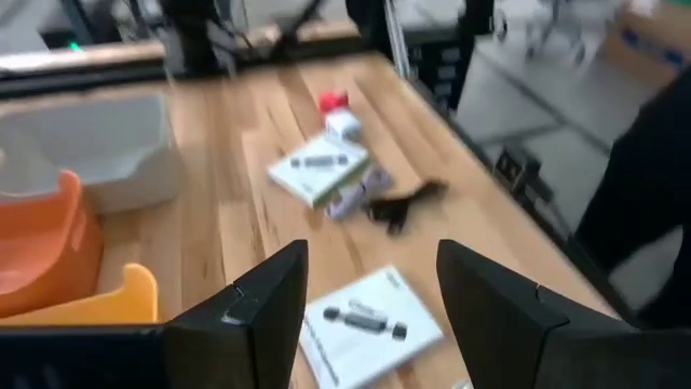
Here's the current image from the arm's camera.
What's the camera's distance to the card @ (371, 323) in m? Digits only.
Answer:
0.317
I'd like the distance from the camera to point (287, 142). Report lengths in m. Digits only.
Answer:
0.521
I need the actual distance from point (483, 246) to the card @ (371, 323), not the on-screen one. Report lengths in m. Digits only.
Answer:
0.160
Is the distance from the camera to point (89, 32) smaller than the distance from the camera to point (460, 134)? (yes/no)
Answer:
no
